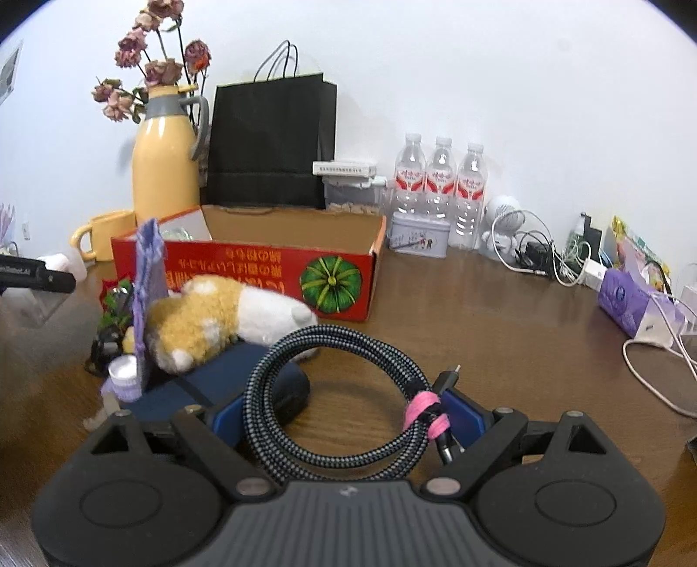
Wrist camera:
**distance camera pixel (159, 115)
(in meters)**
0.434

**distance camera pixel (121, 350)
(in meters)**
0.212

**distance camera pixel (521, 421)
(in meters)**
0.082

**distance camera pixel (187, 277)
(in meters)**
0.325

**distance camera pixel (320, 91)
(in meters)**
0.485

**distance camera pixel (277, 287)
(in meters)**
0.315

